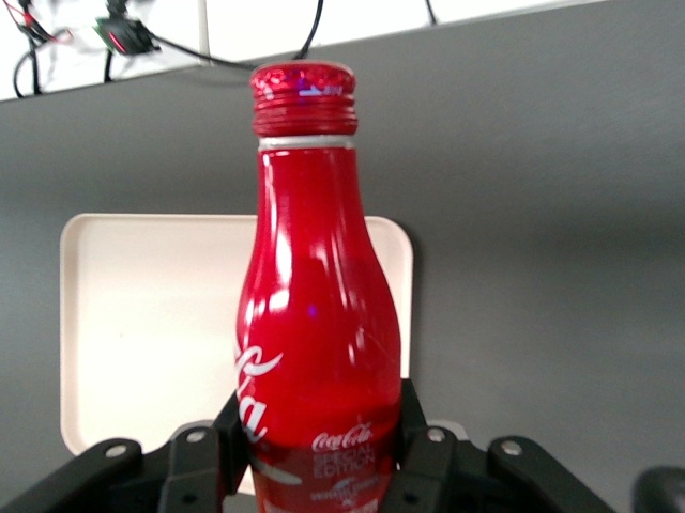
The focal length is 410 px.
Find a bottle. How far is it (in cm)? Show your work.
Pixel: (317, 350)
Edges: (243, 286), (387, 286)
Span in the image = 387 - 243 = 144 px
Real span: about 4.2 cm
Depth = focal length * real span / span in the image = 410 * 4.2 / 144 = 12.0 cm
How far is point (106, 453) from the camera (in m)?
0.10
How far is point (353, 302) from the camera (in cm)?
11.1
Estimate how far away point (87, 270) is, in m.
0.45
